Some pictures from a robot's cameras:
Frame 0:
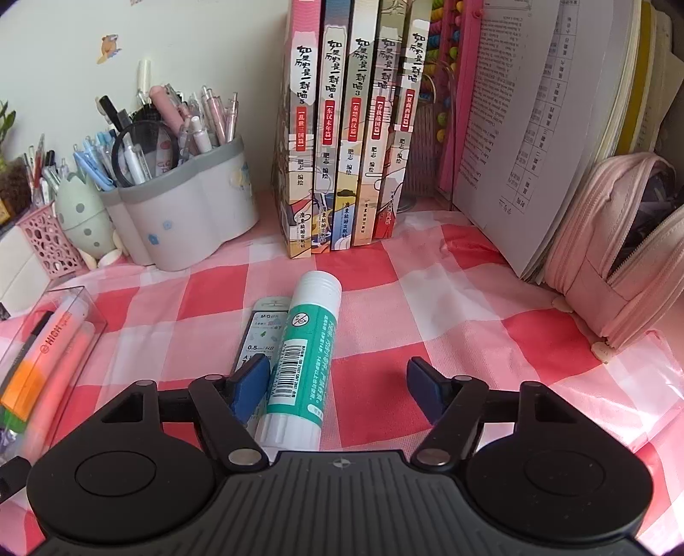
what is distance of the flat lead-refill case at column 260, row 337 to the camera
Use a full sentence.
The photo places the flat lead-refill case at column 260, row 337 at a depth of 19.0 centimeters.
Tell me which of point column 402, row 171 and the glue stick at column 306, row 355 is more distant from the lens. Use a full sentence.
Of point column 402, row 171 and the glue stick at column 306, row 355, the one sitting further away is point column 402, row 171.
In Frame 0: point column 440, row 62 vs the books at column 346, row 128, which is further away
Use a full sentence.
Seen from the camera, of point column 440, row 62 and the books at column 346, row 128 the further one is point column 440, row 62.
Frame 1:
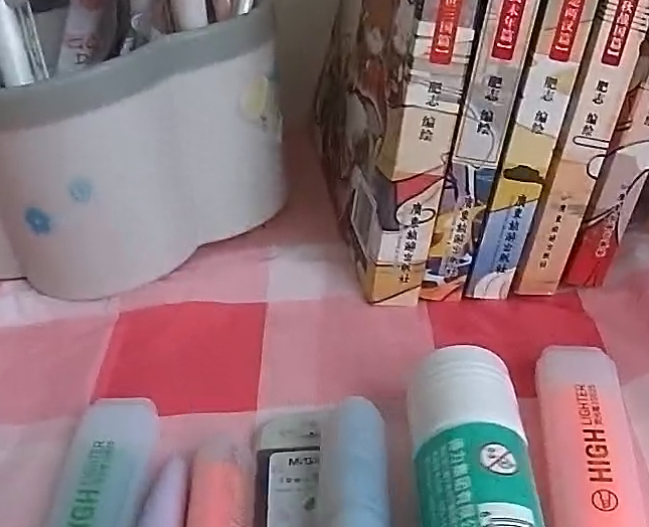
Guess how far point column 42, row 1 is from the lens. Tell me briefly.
Point column 42, row 1 sits 24.5 centimeters from the camera.
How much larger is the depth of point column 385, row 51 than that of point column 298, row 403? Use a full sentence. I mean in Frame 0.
Point column 385, row 51 sits deeper in the scene than point column 298, row 403, by 3.2 centimeters.
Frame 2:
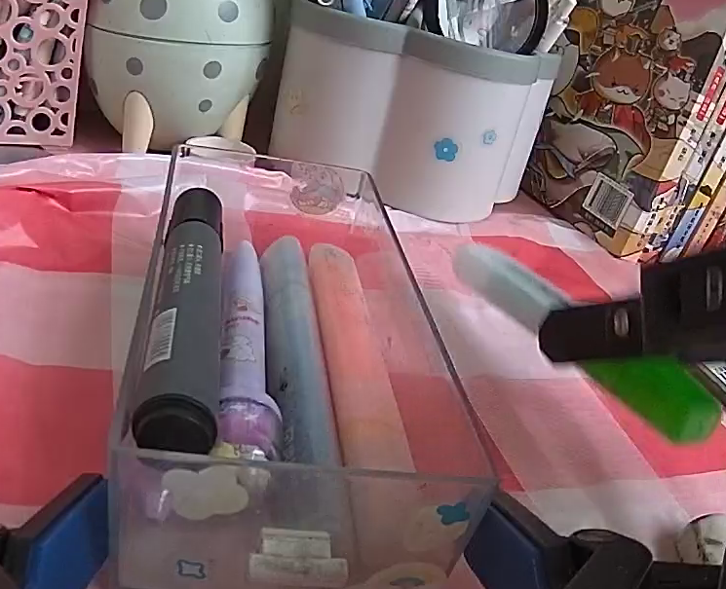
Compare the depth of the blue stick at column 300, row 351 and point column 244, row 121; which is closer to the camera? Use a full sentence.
Comparing the blue stick at column 300, row 351 and point column 244, row 121, the smaller distance from the camera belongs to the blue stick at column 300, row 351.
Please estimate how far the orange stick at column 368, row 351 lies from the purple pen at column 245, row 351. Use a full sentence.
The real-world distance between the orange stick at column 368, row 351 and the purple pen at column 245, row 351 is approximately 4.2 centimeters.
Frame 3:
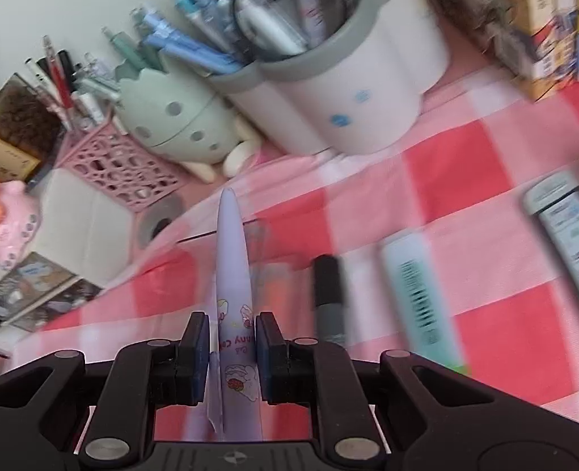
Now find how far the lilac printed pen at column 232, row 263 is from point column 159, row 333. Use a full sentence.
As the crow flies, point column 159, row 333 to the lilac printed pen at column 232, row 263 is 17.3 centimeters.
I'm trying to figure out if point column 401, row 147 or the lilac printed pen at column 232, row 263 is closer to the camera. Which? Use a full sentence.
Comparing how far point column 401, row 147 and the lilac printed pen at column 232, row 263 are from the camera, the nearer is the lilac printed pen at column 232, row 263.
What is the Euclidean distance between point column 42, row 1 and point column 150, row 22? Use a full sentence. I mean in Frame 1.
Between point column 42, row 1 and point column 150, row 22, the distance is 4.3 centimeters.
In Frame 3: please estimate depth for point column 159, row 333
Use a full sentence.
Seen from the camera, point column 159, row 333 lies at a depth of 30.0 centimeters.
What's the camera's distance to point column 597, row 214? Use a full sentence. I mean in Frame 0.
The estimated depth of point column 597, row 214 from the camera is 12.9 centimeters.
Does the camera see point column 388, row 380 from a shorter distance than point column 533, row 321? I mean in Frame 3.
yes
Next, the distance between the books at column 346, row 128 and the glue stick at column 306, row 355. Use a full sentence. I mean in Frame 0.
The distance from the books at column 346, row 128 to the glue stick at column 306, row 355 is 14.8 centimeters.
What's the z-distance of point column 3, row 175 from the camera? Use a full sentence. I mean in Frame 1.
The photo places point column 3, row 175 at a depth of 25.1 centimeters.
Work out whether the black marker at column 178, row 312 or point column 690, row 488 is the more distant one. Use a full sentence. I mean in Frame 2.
Of the black marker at column 178, row 312 and point column 690, row 488, the one farther from the camera is point column 690, row 488.
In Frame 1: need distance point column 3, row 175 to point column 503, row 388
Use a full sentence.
From point column 3, row 175 to point column 503, row 388 it is 18.4 centimeters.
